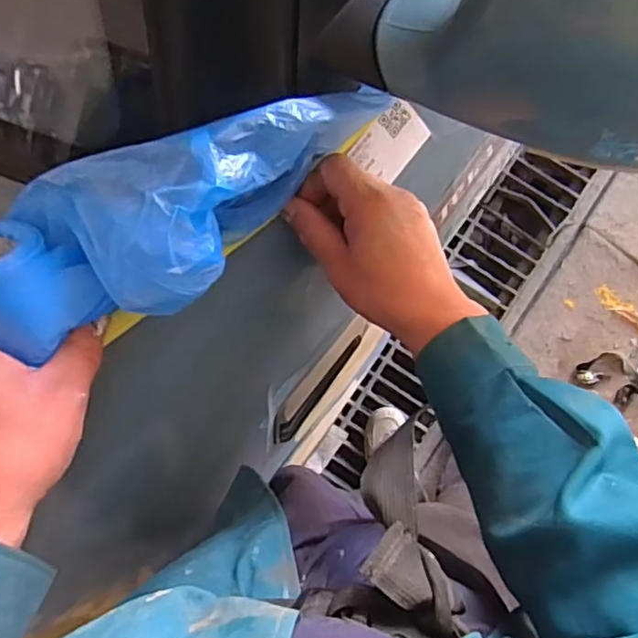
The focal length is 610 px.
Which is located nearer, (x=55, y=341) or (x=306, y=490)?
(x=55, y=341)

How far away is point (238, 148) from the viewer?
0.377 metres

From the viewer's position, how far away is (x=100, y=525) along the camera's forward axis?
0.552 metres

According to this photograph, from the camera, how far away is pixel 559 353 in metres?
1.308

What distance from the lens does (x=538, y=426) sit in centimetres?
34.8

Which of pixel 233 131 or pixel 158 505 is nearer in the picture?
pixel 233 131

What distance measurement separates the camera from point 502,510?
1.146ft

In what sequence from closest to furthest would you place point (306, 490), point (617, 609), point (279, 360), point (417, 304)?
1. point (617, 609)
2. point (417, 304)
3. point (306, 490)
4. point (279, 360)

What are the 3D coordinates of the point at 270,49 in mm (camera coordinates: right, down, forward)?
(-25, -161, 377)

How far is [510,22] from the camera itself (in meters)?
0.317

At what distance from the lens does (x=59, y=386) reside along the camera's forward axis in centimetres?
41.1

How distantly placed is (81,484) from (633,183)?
126.4 cm

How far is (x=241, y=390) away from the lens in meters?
0.536

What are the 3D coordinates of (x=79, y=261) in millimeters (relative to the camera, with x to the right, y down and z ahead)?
(-144, -35, 415)

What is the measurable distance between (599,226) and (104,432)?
115.3 centimetres

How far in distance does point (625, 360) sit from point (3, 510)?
49.39 inches

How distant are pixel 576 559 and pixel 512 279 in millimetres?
1105

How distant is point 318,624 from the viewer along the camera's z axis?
0.921 ft

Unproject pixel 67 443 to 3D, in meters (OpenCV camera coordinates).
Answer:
(-0.150, 0.078, 0.411)

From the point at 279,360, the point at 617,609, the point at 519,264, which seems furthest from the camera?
the point at 519,264

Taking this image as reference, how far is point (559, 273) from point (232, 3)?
43.86 inches

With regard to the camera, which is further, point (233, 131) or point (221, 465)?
point (221, 465)

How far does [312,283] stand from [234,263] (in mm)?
64
